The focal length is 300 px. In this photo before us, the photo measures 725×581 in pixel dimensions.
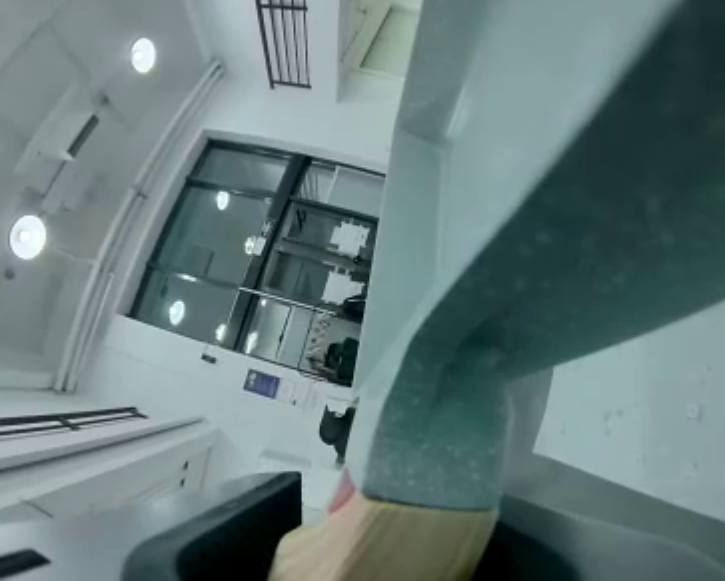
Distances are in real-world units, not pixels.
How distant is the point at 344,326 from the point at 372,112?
366.1cm

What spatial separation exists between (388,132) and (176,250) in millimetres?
3895

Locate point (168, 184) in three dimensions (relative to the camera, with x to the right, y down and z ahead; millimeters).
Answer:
(-3059, -1760, 4267)

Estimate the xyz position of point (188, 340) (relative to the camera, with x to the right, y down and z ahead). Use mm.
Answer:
(-2378, 640, 3733)

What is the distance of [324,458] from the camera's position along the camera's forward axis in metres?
3.50

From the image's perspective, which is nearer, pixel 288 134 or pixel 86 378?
pixel 86 378

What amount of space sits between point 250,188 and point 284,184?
0.56m

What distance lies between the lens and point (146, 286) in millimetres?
4107

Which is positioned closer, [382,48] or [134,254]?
[134,254]

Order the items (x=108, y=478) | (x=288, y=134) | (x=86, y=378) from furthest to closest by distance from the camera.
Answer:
(x=288, y=134) > (x=86, y=378) > (x=108, y=478)

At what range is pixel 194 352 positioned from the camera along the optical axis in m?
3.70

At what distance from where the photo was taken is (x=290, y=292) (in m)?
4.32

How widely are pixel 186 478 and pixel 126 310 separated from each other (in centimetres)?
266.3

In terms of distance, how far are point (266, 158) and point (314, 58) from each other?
72.73 inches

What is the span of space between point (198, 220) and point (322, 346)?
286.6 cm

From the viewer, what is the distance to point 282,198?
4681 mm

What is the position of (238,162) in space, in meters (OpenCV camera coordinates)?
(-2.099, -2.234, 4.853)

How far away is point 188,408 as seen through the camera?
11.444 feet

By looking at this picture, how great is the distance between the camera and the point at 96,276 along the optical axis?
350.1cm

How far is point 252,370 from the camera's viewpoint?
12.222 feet

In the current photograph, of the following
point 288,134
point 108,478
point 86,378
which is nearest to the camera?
point 108,478

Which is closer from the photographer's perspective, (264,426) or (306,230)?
(264,426)

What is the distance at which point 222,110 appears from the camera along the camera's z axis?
4.72 metres
